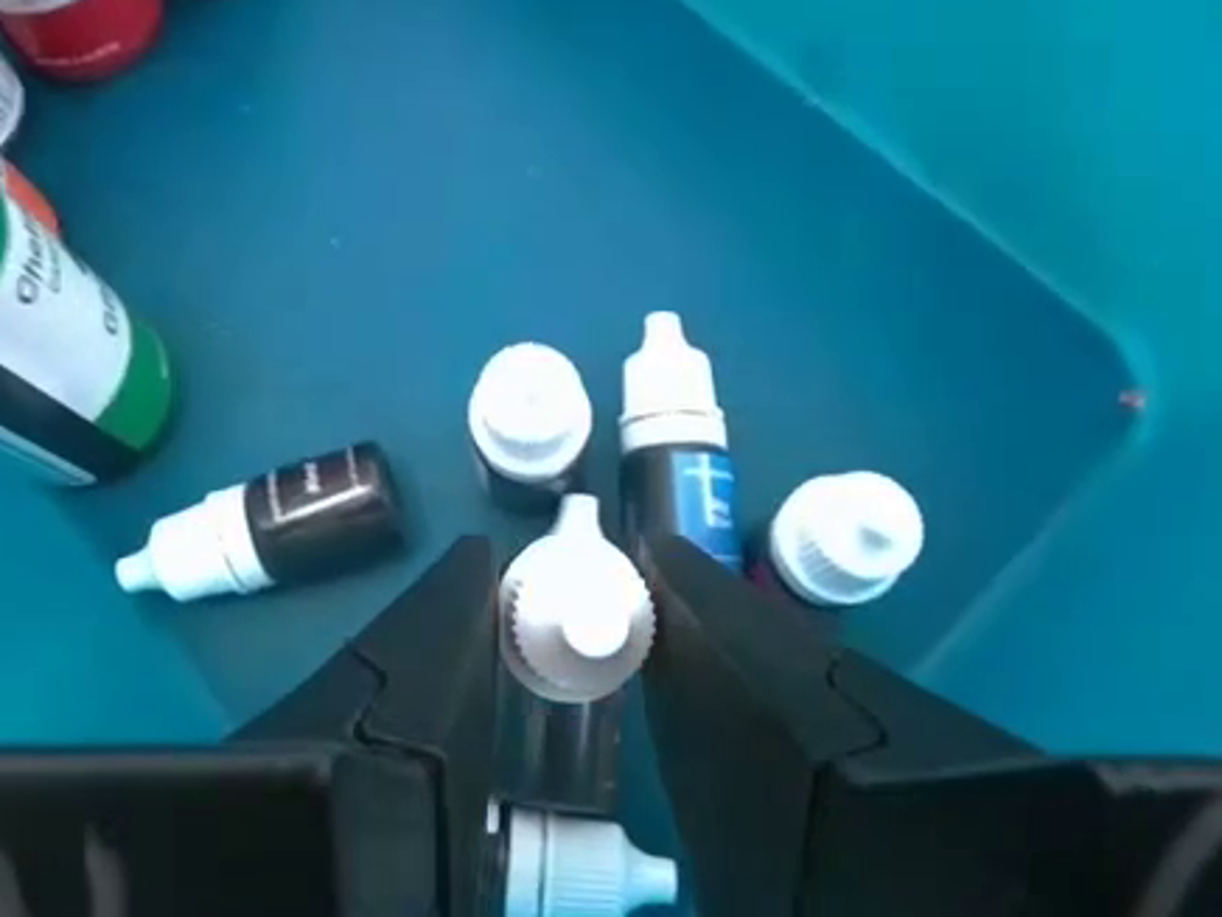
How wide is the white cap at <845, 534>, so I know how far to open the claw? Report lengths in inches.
roughly 0.8 in
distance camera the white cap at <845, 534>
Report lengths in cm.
It's about 11.8 cm away.
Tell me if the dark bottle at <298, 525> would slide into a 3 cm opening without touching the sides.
Yep
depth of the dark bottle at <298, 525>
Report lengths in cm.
Around 14.7 cm.
